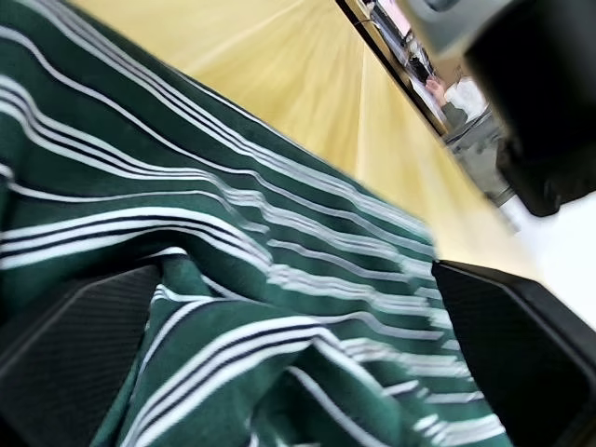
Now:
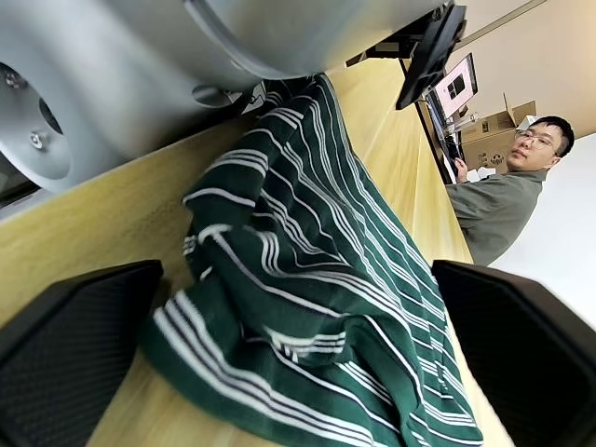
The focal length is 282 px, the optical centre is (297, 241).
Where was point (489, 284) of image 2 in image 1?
on the gripper
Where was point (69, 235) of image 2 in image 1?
out of view
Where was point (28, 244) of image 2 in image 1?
out of view
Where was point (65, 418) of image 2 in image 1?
on the gripper
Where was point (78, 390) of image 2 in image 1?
on the gripper
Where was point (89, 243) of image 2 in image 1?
out of view
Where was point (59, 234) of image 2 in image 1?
out of view
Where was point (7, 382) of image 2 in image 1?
on the gripper
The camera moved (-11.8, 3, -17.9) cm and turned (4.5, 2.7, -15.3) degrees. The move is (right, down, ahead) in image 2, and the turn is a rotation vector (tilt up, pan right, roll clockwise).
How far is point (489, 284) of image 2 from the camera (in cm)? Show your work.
Match in image 1: it moves with the camera, so can't triangulate
Depth ≈ 6.9 cm
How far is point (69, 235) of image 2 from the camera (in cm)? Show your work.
Match in image 1: out of view, so can't triangulate
Depth ≈ 8.2 cm
